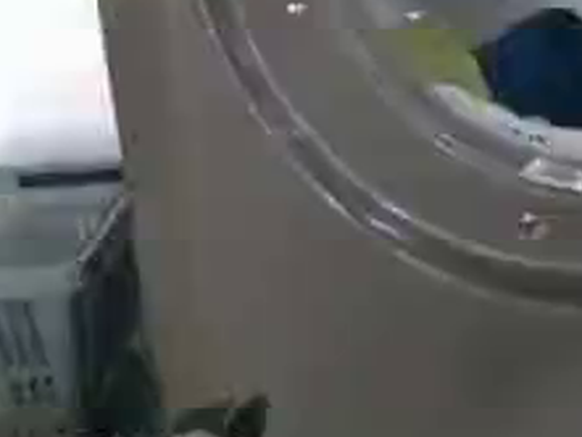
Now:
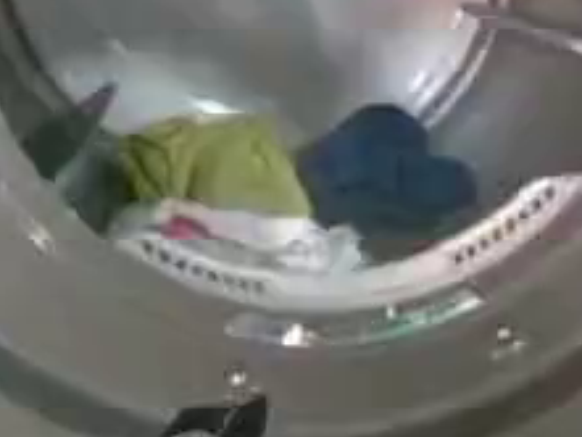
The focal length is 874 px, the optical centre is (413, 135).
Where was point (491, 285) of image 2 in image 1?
out of view
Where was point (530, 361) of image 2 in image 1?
out of view
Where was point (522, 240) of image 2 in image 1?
out of view
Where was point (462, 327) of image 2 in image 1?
out of view
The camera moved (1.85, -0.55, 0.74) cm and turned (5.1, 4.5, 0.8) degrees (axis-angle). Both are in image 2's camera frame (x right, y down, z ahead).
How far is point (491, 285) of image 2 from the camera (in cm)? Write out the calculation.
Same point in image 1: out of view, so can't triangulate
Depth by eye ≈ 7.8 cm
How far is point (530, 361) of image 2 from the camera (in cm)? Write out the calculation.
Same point in image 1: out of view, so can't triangulate
Depth by eye ≈ 7.9 cm
